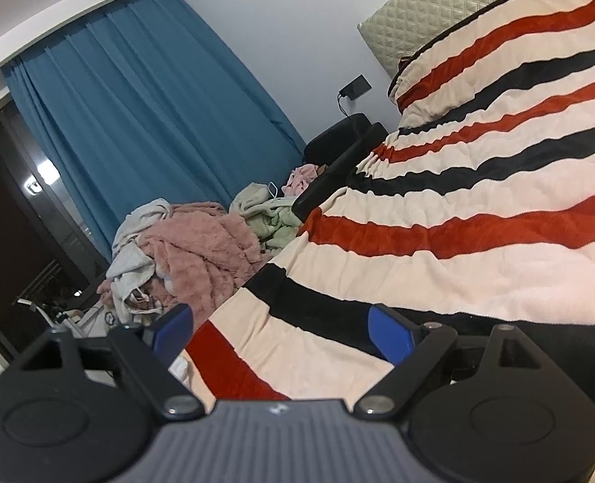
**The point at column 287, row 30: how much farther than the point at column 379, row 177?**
0.77 metres

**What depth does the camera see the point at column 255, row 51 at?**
1.94 metres

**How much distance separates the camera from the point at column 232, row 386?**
0.52 metres

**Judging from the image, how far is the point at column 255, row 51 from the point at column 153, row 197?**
1.16 metres

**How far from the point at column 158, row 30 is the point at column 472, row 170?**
2.24 metres

